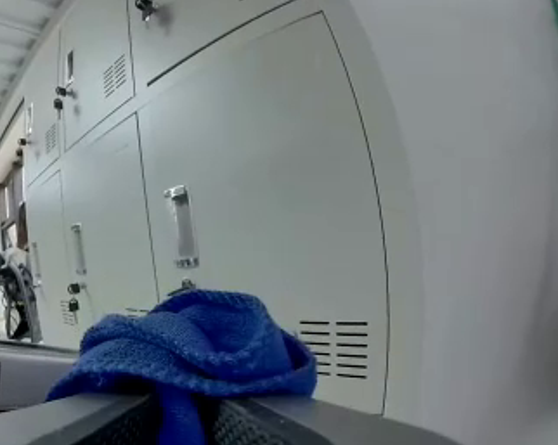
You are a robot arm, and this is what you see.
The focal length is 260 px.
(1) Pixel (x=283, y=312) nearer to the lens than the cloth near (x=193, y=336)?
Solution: No
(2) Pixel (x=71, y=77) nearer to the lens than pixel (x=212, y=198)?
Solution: No
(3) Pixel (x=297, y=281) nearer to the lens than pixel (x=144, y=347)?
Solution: No
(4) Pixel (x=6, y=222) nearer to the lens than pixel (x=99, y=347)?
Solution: No
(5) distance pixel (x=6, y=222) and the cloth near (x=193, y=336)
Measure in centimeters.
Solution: 432.1 cm
